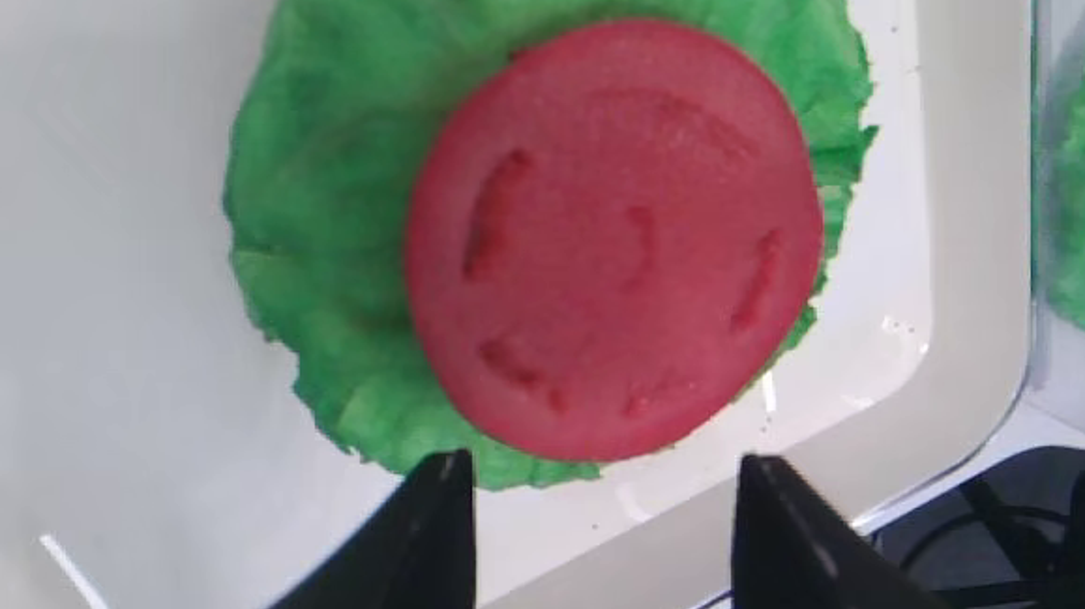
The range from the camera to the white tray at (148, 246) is 15.7 cm.
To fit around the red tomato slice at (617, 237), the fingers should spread 7.9 cm.
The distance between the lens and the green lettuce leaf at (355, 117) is 14.3 cm.
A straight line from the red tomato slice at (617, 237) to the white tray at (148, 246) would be 7.9 cm long.
